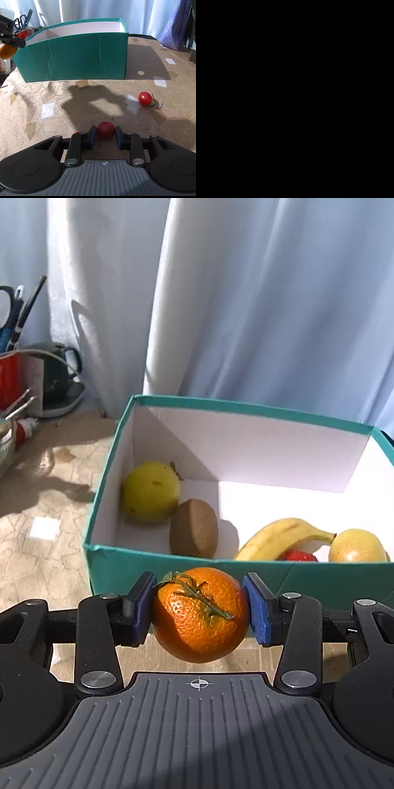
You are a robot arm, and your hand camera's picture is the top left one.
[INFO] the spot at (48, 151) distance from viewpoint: 6.3 cm
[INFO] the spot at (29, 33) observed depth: 47.9 cm
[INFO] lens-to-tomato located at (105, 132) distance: 13.5 cm
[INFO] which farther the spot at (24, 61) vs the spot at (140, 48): The spot at (140, 48)
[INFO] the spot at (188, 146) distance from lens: 13.5 cm
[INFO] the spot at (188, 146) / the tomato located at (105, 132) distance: 15.2 cm
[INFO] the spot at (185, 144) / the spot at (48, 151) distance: 20.4 cm
